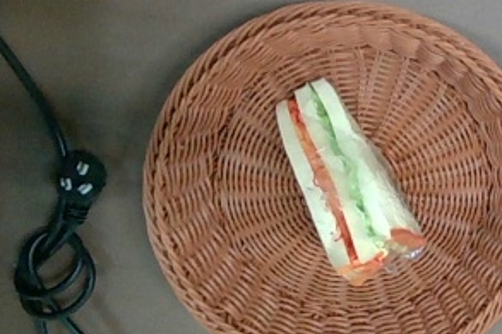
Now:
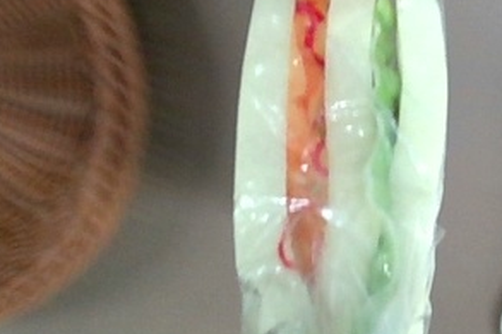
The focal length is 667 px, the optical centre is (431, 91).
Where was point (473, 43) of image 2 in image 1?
out of view
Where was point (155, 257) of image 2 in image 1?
out of view
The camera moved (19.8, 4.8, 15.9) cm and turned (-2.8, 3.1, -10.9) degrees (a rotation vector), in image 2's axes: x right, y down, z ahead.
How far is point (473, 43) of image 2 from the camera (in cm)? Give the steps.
Same point in image 1: out of view, so can't triangulate
Depth by eye ~ 39.4 cm
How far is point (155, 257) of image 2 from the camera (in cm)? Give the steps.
Same point in image 1: out of view, so can't triangulate
Depth by eye ~ 41.5 cm
